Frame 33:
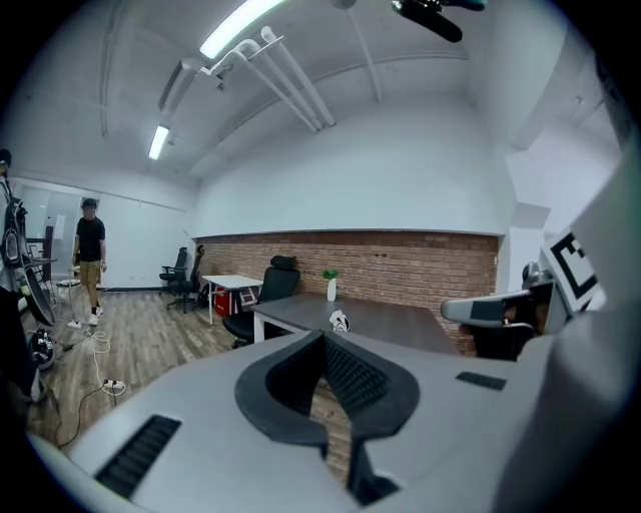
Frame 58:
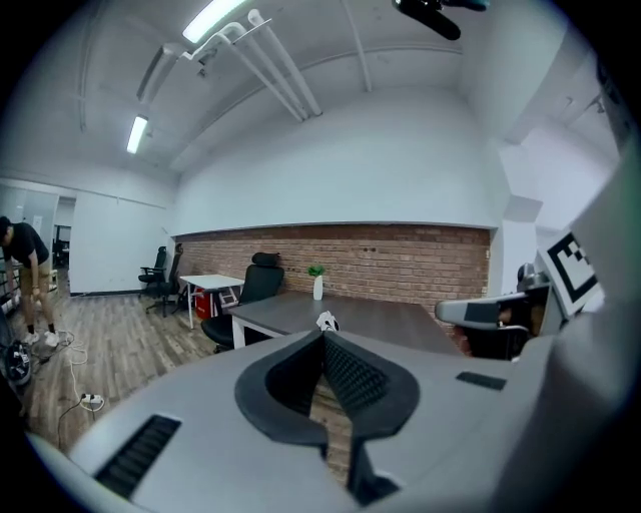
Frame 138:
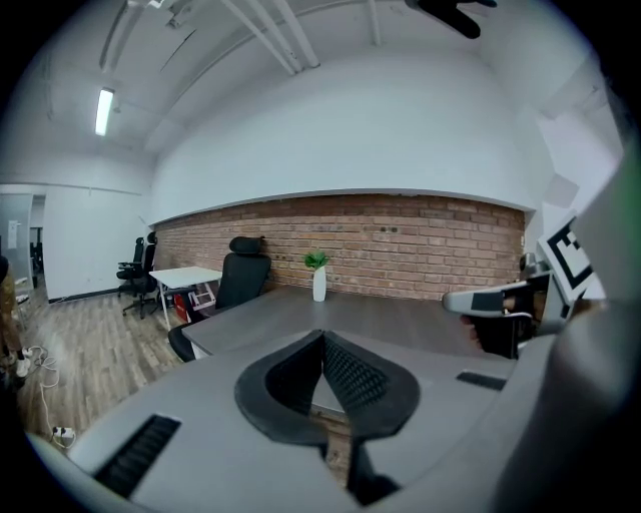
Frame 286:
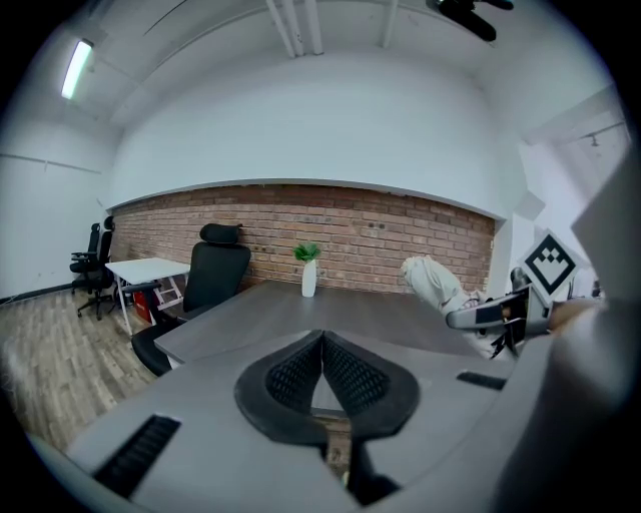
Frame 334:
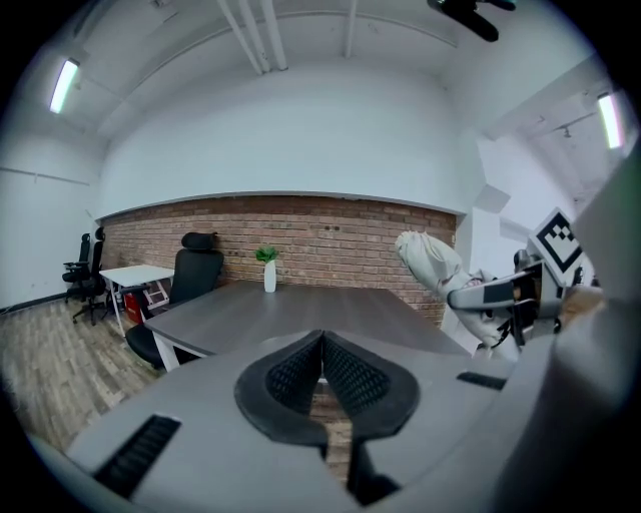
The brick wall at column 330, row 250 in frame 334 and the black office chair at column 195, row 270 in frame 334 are 1.07 meters apart.
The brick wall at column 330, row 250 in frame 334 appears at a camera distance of 1.13 meters.
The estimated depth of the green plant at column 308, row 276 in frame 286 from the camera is 0.79 meters.
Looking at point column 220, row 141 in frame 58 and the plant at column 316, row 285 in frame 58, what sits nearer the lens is the plant at column 316, row 285 in frame 58.
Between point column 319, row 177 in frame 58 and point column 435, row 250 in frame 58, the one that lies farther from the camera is point column 319, row 177 in frame 58.
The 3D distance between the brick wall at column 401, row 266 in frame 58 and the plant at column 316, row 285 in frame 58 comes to 0.73 meters.
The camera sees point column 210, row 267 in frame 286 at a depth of 0.91 meters.
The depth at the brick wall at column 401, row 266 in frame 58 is 1.21 meters.
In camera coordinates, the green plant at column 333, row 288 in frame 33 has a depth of 1.33 meters.
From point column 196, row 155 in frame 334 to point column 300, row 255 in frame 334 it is 1.30 meters.
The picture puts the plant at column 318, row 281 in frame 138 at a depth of 0.85 meters.
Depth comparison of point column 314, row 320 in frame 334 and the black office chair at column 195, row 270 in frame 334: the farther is the black office chair at column 195, row 270 in frame 334.
